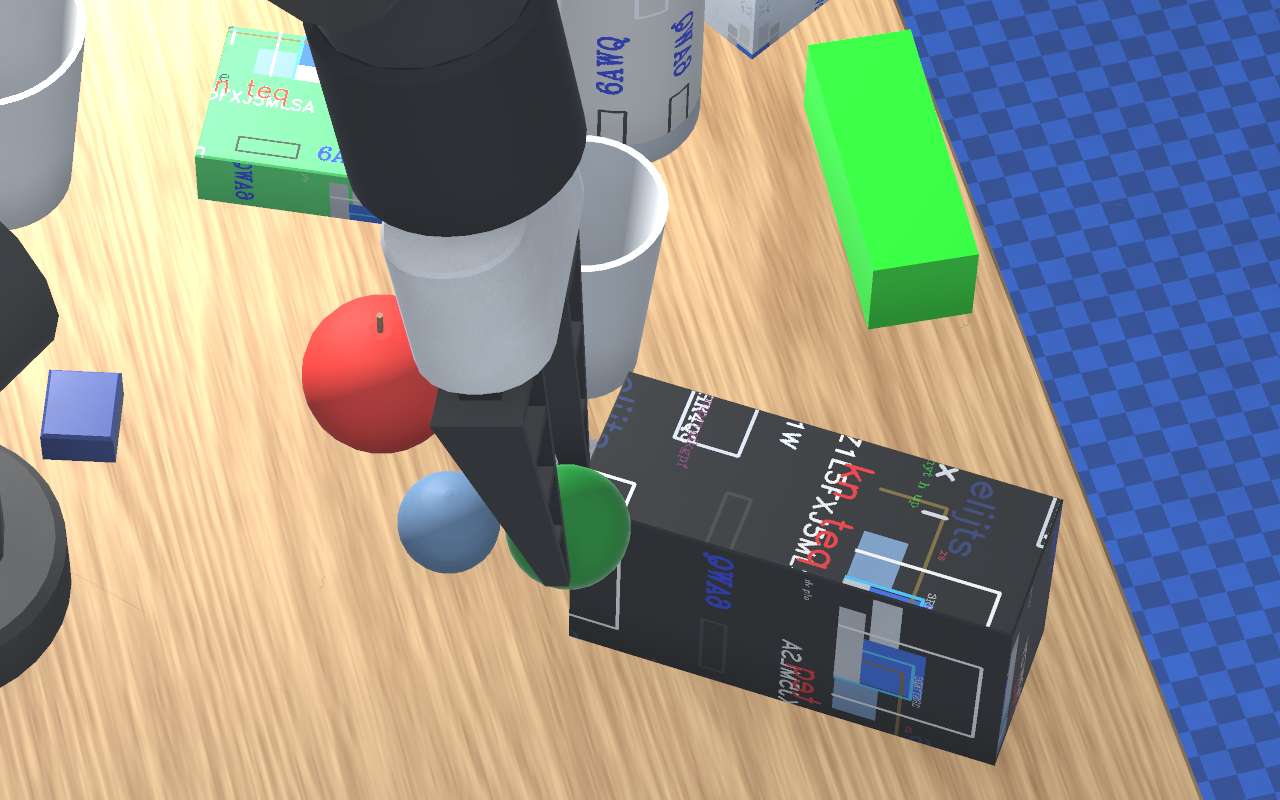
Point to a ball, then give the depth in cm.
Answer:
(446,523), 206.0 cm

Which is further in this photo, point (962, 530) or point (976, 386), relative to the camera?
point (976, 386)

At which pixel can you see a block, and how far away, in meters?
[82,416], 2.109 meters

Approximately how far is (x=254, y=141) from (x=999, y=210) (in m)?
1.27

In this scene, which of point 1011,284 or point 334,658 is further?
point 1011,284

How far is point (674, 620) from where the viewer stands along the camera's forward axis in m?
2.04

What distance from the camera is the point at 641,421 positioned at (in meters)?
2.02

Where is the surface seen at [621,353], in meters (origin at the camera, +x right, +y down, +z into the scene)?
(-0.007, -0.018, 2.119)

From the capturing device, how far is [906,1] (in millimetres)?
3485

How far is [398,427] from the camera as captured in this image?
208.7 centimetres

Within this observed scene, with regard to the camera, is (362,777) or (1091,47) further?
(1091,47)

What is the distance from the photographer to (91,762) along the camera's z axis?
2038 mm

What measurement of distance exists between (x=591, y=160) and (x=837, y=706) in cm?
23.6

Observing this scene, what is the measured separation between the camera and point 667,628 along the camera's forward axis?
2.04 meters

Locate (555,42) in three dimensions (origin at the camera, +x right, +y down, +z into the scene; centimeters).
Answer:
(-2.4, -10.2, 152.9)

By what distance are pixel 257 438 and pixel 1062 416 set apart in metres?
1.24

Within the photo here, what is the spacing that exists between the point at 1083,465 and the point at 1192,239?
190 mm

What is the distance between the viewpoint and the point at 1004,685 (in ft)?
6.55

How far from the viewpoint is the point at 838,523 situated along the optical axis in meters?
2.00
